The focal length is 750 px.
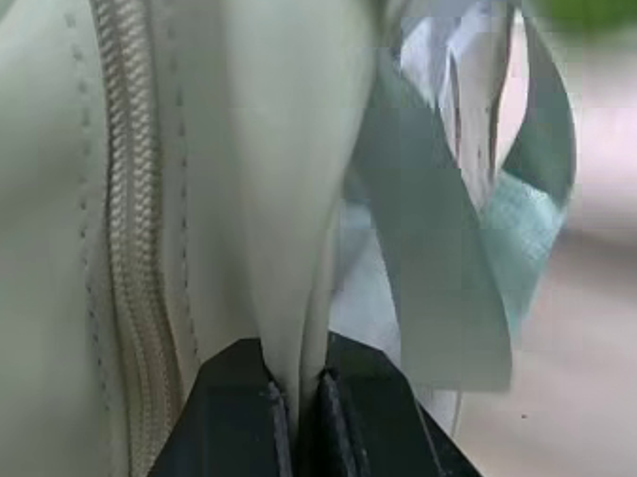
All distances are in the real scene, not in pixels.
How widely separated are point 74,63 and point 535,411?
20.5 cm

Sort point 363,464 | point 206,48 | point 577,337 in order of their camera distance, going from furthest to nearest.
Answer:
1. point 577,337
2. point 206,48
3. point 363,464

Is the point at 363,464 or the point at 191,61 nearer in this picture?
the point at 363,464

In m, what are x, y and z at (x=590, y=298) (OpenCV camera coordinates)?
(0.105, 0.024, 0.307)

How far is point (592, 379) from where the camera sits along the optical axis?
10.47 inches

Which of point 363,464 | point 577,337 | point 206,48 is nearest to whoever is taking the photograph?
point 363,464

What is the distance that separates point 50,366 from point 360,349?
43 millimetres

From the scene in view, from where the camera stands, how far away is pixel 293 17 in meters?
0.084

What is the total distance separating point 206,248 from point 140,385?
23mm

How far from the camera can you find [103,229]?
0.310 feet

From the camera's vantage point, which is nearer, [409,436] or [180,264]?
[409,436]

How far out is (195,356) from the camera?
0.317 feet

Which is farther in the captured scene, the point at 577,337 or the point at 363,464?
the point at 577,337

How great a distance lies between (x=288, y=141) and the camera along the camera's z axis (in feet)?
0.269

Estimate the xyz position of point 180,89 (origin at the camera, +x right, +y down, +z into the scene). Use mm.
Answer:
(-16, -17, 88)

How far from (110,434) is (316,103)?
2.12 inches

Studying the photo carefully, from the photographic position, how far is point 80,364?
0.098 meters

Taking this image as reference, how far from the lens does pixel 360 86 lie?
0.085 m

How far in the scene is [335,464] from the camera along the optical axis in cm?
6.8

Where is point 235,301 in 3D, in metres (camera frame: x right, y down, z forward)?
(-0.010, 0.008, 0.093)

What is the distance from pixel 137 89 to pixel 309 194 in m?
0.025

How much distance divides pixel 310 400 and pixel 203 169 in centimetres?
3.0

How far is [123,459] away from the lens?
0.102 m
